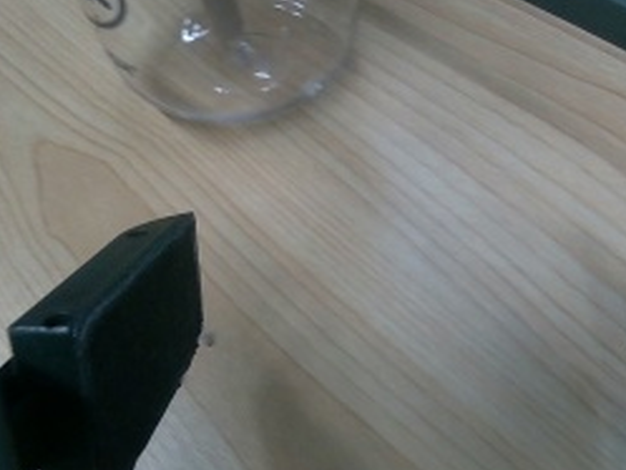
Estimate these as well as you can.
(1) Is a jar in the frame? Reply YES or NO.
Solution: YES
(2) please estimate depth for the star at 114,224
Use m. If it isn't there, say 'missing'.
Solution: missing
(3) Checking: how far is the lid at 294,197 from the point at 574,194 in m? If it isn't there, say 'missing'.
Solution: missing
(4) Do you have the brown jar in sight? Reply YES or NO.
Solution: NO
